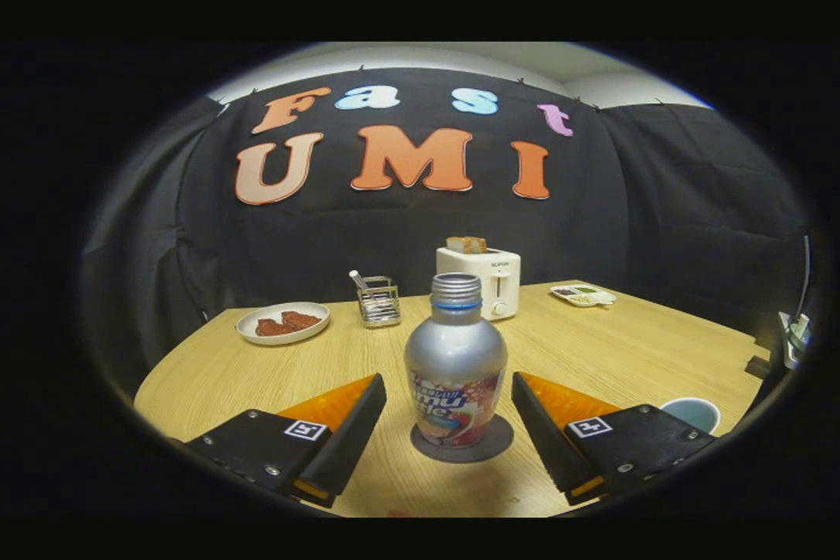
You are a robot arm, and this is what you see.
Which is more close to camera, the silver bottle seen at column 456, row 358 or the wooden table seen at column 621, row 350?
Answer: Between the silver bottle seen at column 456, row 358 and the wooden table seen at column 621, row 350, the one closer to the camera is the silver bottle.
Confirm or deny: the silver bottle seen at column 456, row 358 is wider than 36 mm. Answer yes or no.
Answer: yes
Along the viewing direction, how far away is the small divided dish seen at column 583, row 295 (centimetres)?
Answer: Measured from the camera, the small divided dish seen at column 583, row 295 is 56.7 cm away.
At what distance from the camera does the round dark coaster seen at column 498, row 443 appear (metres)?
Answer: The estimated depth of the round dark coaster seen at column 498, row 443 from the camera is 0.176 m.
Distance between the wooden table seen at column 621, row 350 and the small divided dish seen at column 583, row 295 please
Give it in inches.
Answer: The real-world distance between the wooden table seen at column 621, row 350 and the small divided dish seen at column 583, row 295 is approximately 11.1 in.
